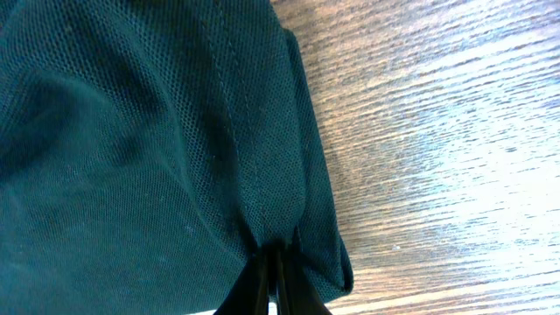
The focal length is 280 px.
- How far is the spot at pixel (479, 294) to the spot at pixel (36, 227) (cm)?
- 19 cm
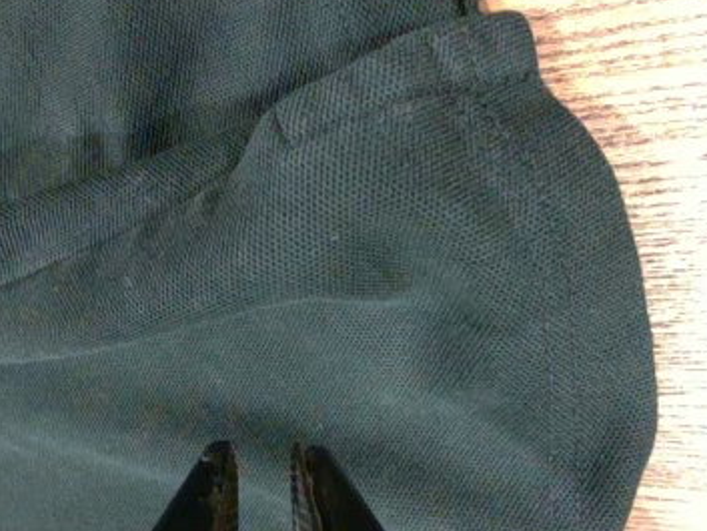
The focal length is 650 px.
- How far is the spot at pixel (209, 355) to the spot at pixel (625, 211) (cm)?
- 9 cm
